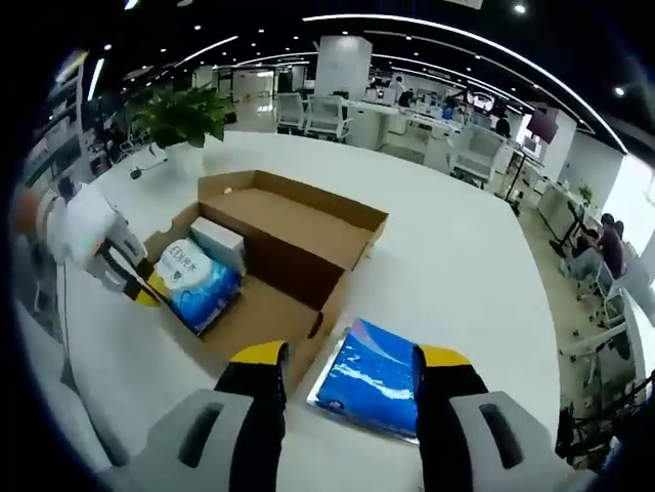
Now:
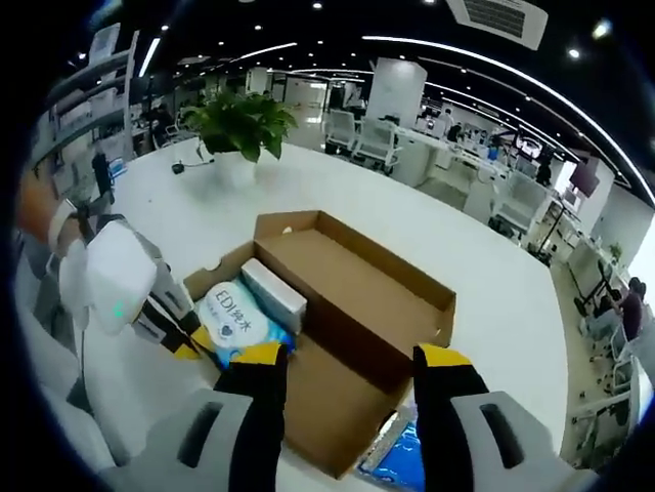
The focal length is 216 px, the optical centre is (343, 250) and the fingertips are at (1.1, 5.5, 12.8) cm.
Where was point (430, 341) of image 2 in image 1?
[361, 255]
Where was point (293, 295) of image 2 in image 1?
[232, 236]
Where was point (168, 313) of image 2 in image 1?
[127, 261]
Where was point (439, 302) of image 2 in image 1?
[371, 225]
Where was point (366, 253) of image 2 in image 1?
[301, 196]
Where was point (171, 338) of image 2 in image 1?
[131, 286]
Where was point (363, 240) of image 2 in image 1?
[296, 185]
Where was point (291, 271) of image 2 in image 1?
[231, 216]
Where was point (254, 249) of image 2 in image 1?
[199, 208]
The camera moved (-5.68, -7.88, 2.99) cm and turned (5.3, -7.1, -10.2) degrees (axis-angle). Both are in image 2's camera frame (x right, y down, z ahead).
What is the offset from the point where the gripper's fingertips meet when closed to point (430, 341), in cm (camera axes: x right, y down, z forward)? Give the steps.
In image 1: (361, 255)
Lens distortion: too large to triangulate
Depth by eye ≈ 24.4 cm
Right of the camera ≈ 11.2 cm
Down from the camera ≈ 11.7 cm
From the fingertips = (right, down, depth) − fingertips = (11.2, 11.7, 24.4) − (1.1, 5.5, 12.8) = (10.1, 6.2, 11.6) cm
Would closing now pinch that exact spot? no
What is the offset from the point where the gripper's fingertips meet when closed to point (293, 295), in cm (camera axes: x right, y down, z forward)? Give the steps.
In image 1: (232, 236)
Lens distortion: too large to triangulate
Depth by eye ≈ 27.8 cm
Right of the camera ≈ -6.6 cm
Down from the camera ≈ 6.0 cm
From the fingertips = (right, down, depth) − fingertips = (-6.6, 6.0, 27.8) − (1.1, 5.5, 12.8) = (-7.7, 0.5, 15.0) cm
Would closing now pinch that exact spot? no
